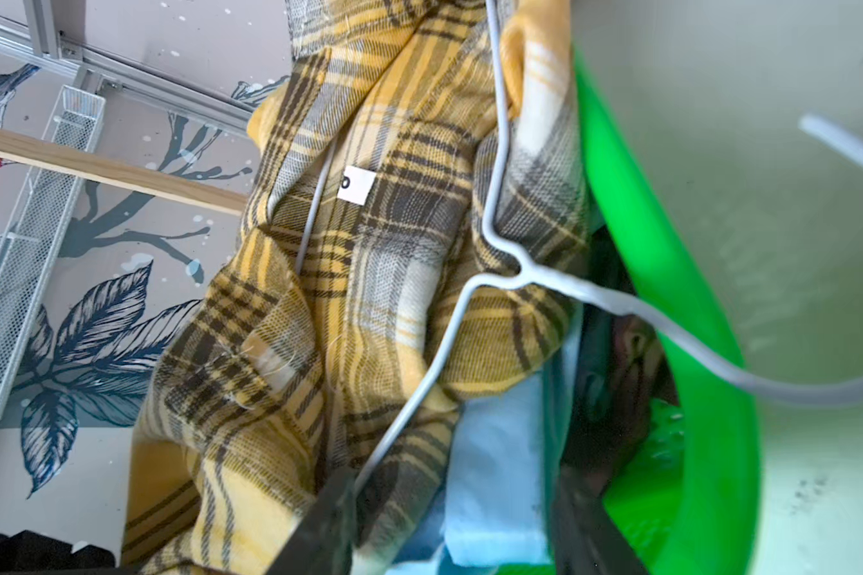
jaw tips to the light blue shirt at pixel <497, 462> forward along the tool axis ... 4 centimeters.
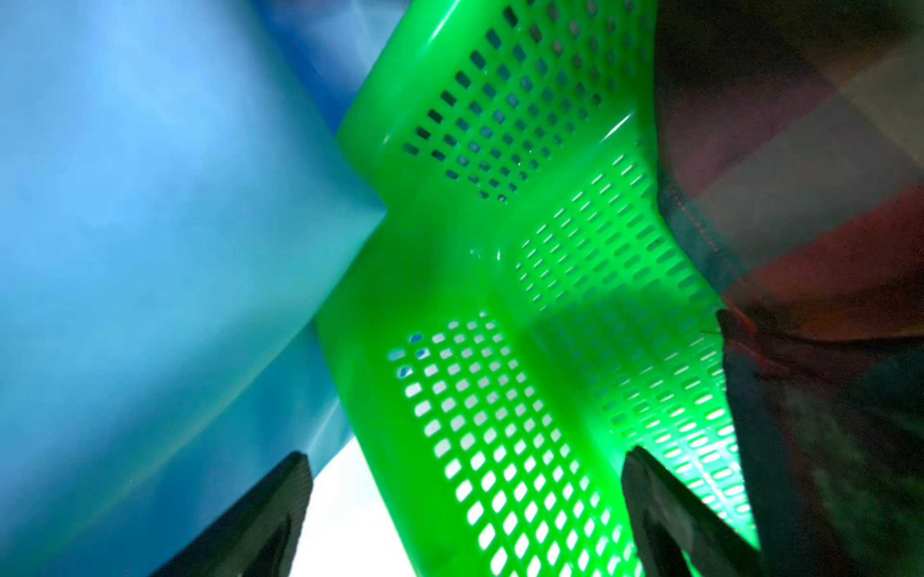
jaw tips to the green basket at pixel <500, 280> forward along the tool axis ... 12 centimeters.
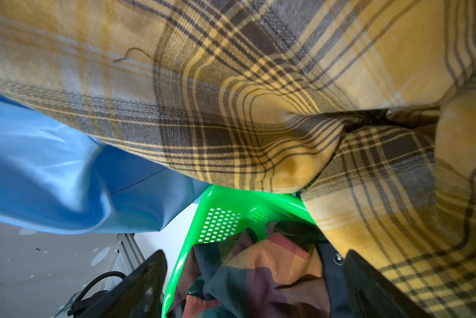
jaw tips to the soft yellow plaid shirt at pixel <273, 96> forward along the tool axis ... 12 centimeters.
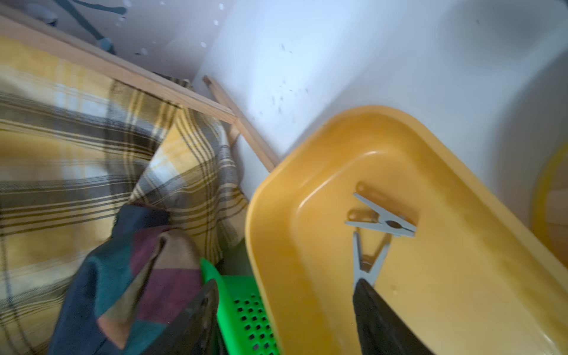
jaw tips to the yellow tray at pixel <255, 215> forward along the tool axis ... 9 centimeters.
